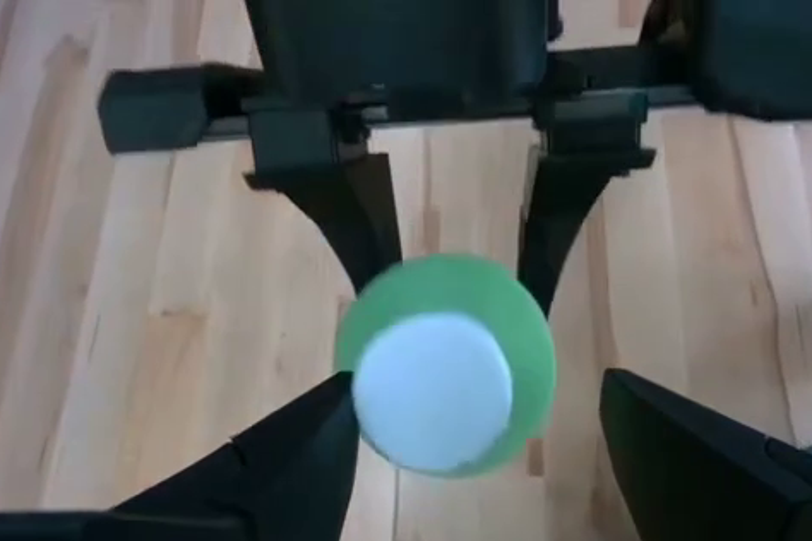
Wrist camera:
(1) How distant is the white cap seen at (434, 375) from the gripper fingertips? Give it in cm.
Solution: 1.9 cm
